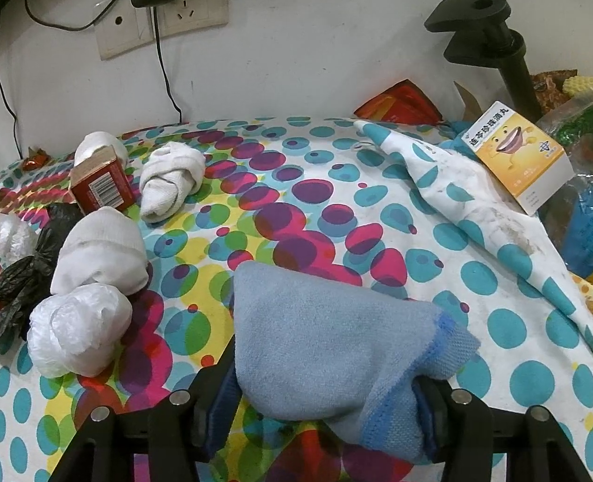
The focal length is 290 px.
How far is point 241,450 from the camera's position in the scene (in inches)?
3.55

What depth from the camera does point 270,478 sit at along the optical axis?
78 mm

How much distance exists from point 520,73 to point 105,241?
0.326 meters

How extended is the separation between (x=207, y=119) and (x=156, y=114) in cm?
7.1

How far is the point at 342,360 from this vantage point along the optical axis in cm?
8.5

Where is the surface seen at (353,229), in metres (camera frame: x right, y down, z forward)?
(0.034, -0.007, 0.169)

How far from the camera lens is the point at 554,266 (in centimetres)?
11.1

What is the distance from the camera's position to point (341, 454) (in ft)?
0.280

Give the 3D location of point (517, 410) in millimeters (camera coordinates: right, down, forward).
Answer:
(98, 74, 83)

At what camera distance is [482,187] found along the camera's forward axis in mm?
157

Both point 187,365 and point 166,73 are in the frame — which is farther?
point 166,73

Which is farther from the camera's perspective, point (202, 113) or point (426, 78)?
point (202, 113)

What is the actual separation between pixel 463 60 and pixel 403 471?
29.3 centimetres

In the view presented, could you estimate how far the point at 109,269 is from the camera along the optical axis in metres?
0.115

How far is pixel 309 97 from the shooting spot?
28.3 centimetres

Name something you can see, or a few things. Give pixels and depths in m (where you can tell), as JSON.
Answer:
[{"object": "red box", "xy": [100, 184], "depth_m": 0.180}, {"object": "rolled white sock", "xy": [169, 179], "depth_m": 0.182}, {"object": "black clamp stand", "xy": [488, 31]}, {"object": "dotted tablecloth", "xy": [301, 193], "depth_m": 0.197}, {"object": "black plastic bag", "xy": [22, 278]}, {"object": "light blue folded cloth", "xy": [334, 339], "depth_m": 0.089}]

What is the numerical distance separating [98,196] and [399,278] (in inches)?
8.60

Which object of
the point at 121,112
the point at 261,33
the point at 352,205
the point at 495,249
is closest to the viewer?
the point at 495,249
